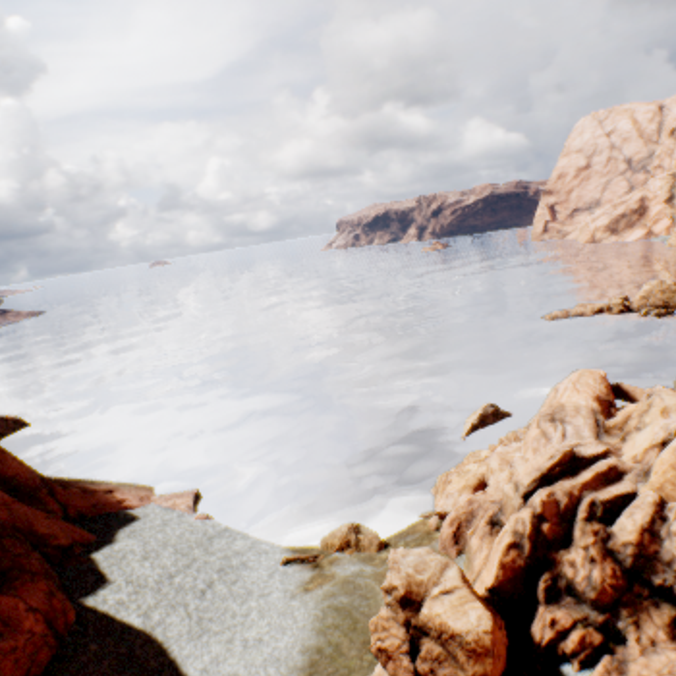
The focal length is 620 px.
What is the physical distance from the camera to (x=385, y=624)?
15696mm

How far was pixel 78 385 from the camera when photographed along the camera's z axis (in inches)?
2443

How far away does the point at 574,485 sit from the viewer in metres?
16.7

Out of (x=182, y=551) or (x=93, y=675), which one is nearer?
(x=93, y=675)

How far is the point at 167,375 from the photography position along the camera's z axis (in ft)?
197

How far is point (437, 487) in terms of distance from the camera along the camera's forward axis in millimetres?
24644

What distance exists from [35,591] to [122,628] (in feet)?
8.76

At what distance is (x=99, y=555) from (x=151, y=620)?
496 centimetres

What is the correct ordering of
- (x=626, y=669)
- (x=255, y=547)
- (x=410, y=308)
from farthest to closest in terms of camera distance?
(x=410, y=308) > (x=255, y=547) > (x=626, y=669)

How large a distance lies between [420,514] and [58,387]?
48.5 m

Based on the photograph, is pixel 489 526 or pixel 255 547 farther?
pixel 255 547

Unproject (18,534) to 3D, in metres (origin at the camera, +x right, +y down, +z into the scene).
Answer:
(-10.21, 6.19, 19.83)

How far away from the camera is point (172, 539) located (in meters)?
25.2

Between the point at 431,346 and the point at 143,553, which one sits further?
the point at 431,346

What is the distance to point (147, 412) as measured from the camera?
47966 millimetres

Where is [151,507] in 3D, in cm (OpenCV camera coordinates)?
(-899, 803, 2998)

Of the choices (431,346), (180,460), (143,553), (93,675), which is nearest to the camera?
(93,675)

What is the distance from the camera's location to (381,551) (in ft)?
76.3

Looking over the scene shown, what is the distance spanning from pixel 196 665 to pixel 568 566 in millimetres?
10090

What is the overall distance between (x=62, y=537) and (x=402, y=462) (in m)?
15.9

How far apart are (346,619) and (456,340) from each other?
1558 inches

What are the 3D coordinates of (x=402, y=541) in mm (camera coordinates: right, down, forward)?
(2380, 7528, 23580)

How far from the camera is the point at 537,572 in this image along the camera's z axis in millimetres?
16549
